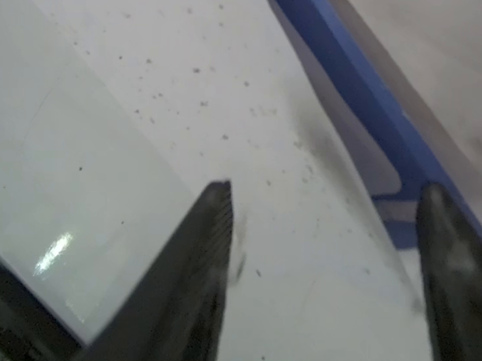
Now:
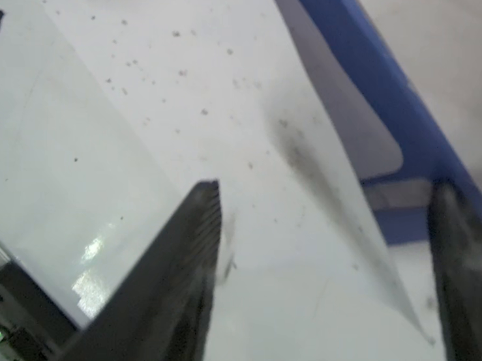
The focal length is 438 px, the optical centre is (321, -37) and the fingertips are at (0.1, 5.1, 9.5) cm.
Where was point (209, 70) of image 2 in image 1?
[226, 99]
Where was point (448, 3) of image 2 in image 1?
[430, 46]
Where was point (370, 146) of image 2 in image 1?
[373, 169]
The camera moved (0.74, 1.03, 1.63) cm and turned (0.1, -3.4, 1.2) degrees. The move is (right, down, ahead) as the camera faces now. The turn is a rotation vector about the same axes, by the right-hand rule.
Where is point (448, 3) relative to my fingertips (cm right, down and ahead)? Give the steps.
Match in image 1: (430, 46)
Lens distortion: small, but non-square pixels can throw off triangulation
Estimated depth ≈ 8.0 cm
Right of the camera = (x − centre x) × depth ÷ focal length = (448 − 321) × 8.0 ÷ 438 = 2.3 cm
Down from the camera = (y − centre y) × depth ÷ focal length = (3 − (-37)) × 8.0 ÷ 438 = 0.7 cm
Offset = (right, down, depth) − fingertips = (2.3, 0.7, 8.0) − (0.1, 5.1, 9.5) = (2.2, -4.4, -1.5) cm
Would closing now pinch that exact spot? no
